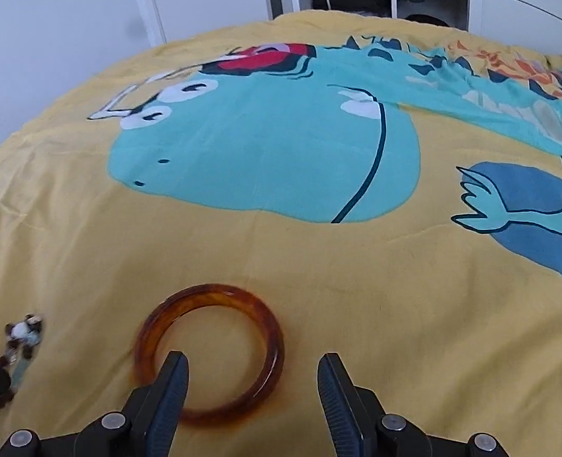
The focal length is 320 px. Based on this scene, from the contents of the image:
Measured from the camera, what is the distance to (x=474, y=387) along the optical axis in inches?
4.66

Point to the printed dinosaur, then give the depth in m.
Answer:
(271, 150), 0.267 m

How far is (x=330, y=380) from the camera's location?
9.6cm

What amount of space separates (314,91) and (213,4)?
5.533 ft

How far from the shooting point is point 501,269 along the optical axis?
16.2cm

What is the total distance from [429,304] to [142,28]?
2.347 m

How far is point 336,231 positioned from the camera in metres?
0.195

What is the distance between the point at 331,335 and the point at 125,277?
0.428 feet

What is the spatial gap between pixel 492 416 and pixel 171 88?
20.39 inches

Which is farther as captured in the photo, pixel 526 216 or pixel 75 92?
pixel 75 92

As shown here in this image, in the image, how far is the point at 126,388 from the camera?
0.446 ft

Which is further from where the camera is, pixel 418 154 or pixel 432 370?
pixel 418 154

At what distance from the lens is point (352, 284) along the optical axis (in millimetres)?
167

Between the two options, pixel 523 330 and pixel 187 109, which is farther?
pixel 187 109

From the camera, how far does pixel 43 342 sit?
0.523 feet

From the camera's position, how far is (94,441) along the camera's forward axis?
53 millimetres

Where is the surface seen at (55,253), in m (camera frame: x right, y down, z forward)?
(-0.181, 0.014, 0.214)

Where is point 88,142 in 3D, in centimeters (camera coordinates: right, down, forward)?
(-23.8, -11.8, 34.6)

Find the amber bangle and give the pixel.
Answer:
[210, 355]
